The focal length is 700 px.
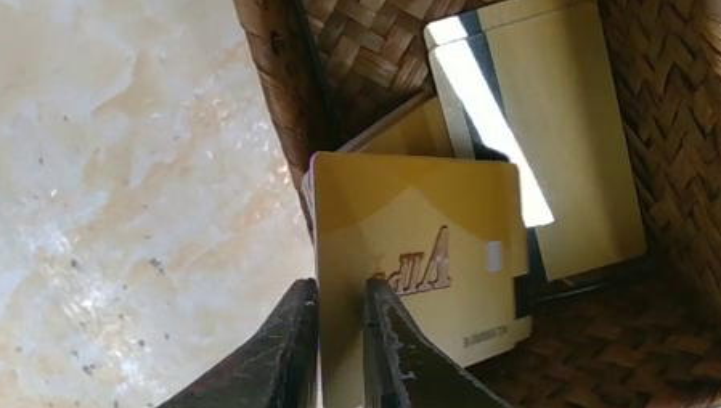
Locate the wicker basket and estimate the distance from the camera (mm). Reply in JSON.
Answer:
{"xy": [676, 45], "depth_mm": 160}

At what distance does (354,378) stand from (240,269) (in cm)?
11.3

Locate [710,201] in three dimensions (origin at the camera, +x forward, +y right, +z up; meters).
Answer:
(0.164, 0.083, 0.001)

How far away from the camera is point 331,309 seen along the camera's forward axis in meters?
0.138

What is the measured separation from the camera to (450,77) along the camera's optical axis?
0.695ft

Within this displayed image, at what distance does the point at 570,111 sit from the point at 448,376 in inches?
5.50

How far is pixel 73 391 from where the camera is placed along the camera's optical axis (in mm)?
263

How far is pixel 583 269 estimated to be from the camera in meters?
0.224

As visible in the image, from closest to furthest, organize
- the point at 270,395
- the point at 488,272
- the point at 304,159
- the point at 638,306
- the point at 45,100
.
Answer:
1. the point at 270,395
2. the point at 304,159
3. the point at 488,272
4. the point at 638,306
5. the point at 45,100

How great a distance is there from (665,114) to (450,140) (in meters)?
0.064

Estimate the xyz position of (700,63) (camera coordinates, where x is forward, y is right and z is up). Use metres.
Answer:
(0.149, 0.073, 0.030)

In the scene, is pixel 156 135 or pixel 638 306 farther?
pixel 156 135

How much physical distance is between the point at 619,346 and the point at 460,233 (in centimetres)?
6.0

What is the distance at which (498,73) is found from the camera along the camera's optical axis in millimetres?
210

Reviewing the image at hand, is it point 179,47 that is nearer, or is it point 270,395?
point 270,395

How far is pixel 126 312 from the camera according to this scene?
252 millimetres

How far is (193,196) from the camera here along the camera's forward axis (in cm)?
23.9

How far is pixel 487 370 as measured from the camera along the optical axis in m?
0.198
